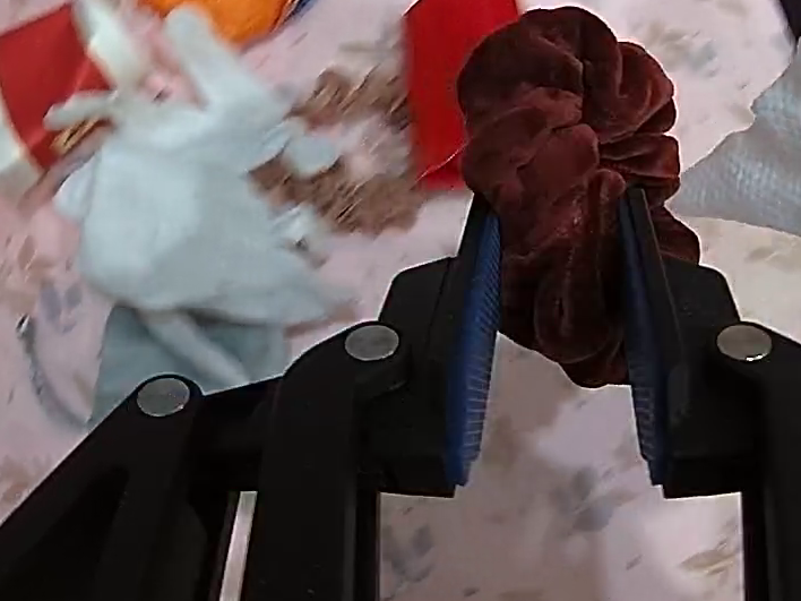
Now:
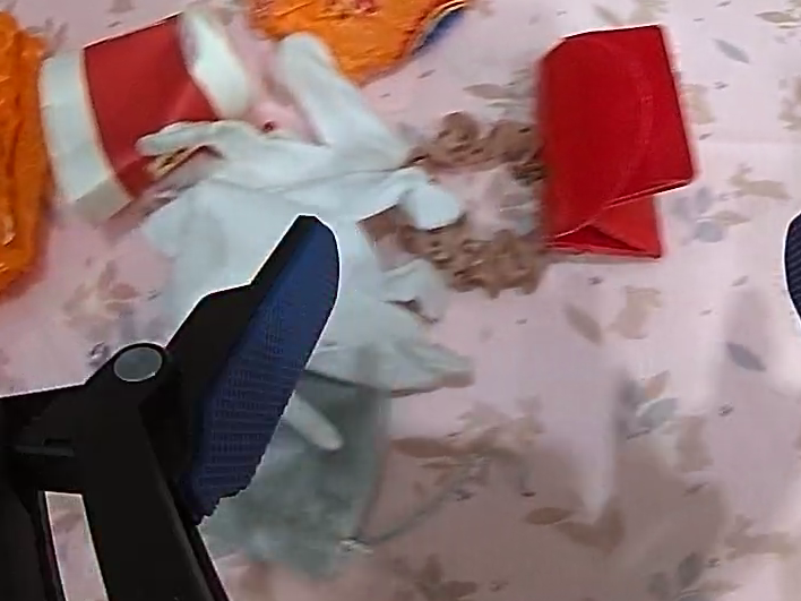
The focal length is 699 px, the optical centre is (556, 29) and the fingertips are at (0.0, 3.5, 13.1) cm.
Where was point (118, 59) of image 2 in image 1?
[20, 46]
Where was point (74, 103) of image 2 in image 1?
out of view
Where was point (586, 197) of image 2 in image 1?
[449, 138]
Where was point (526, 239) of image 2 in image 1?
[399, 180]
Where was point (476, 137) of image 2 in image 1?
[349, 90]
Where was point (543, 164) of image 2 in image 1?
[410, 111]
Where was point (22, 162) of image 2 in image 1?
out of view
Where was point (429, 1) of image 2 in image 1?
out of view
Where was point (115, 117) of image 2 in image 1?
[22, 99]
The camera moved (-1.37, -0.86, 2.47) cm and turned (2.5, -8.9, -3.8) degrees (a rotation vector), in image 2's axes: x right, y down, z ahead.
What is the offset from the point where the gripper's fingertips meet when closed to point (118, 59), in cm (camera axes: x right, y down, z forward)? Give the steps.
Same point in image 1: (20, 46)
Lens distortion: too large to triangulate
Depth by eye ~ 25.1 cm
Right of the camera ~ -18.4 cm
Down from the camera ~ 1.3 cm
Offset = (right, down, depth) - fingertips = (-18.4, 1.3, 25.1) - (0.0, 3.5, 13.1) = (-18.4, -2.2, 12.0) cm
Between the fingers? no
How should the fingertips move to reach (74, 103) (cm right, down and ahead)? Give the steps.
Same point in image 1: out of view, so can't triangulate
Depth by eye ~ 22.8 cm
Right of the camera ~ -19.2 cm
Down from the camera ~ 3.0 cm
Offset = (right, down, depth) - fingertips = (-19.2, 3.0, 22.8) - (0.0, 3.5, 13.1) = (-19.2, -0.5, 9.7) cm
Between the fingers? no
